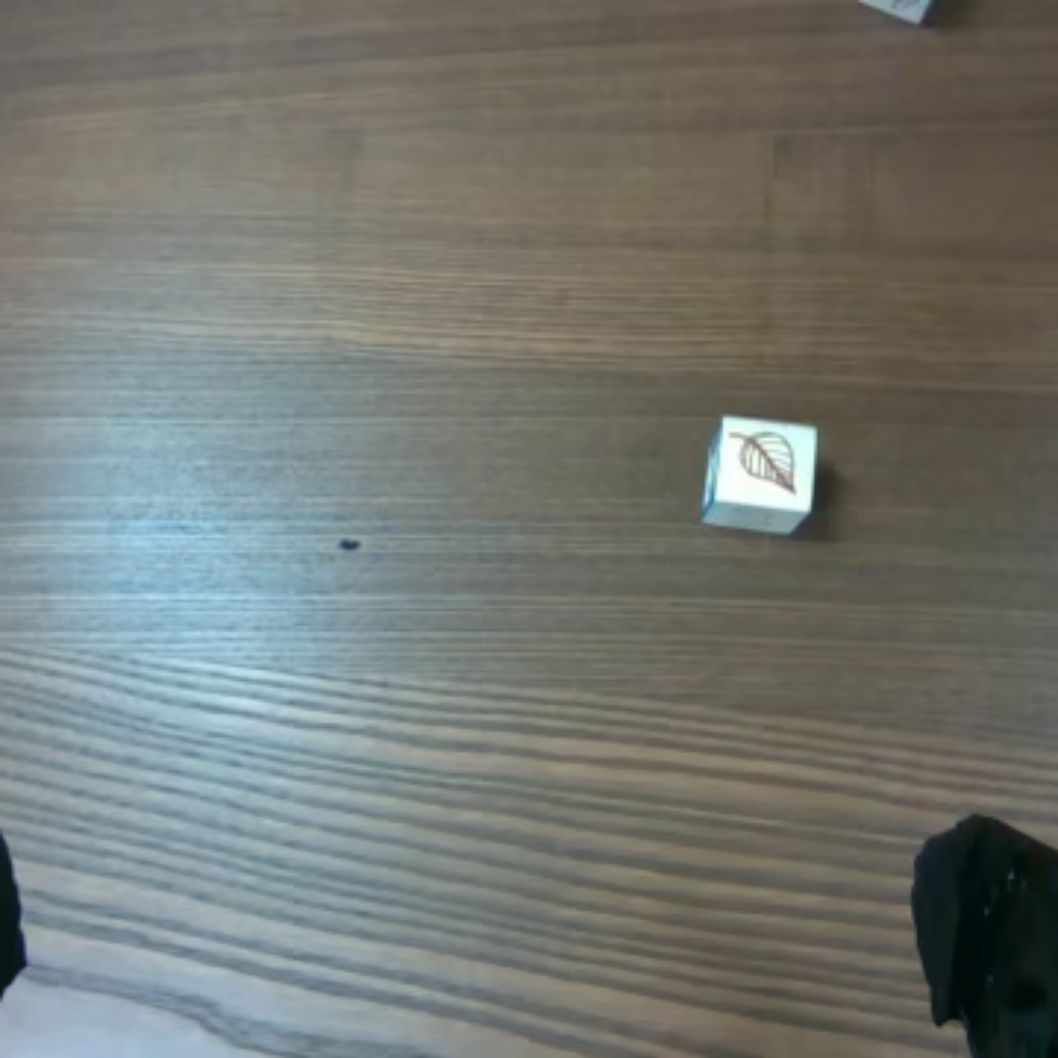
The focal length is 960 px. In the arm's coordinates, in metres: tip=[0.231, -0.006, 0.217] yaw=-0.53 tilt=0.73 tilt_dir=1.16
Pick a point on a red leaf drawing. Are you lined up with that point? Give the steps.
Red leaf drawing: pixel (765, 454)
Spot straight below the gripper: (553, 815)
Offset right in the picture: about 0.070 m
Offset up in the picture: about 0.112 m
Picture right, in the arm's axes = (cos(yaw), sin(yaw)) = (cos(-0.53), sin(-0.53)) = (0.863, -0.506)
Picture up, in the arm's axes = (-sin(yaw), cos(yaw)) = (0.506, 0.863)
Move = offset right * picture right + offset up * picture up = 0.070 * (0.863, -0.506) + 0.112 * (0.506, 0.863) = (0.117, 0.061) m
Target = tip + move = (0.231, -0.006) + (0.117, 0.061) = (0.348, 0.055) m
Length of the move = sqrt(0.117^2 + 0.061^2) = 0.132 m
Lined up (within 0.02 m)? 0.132 >= 0.02, so no
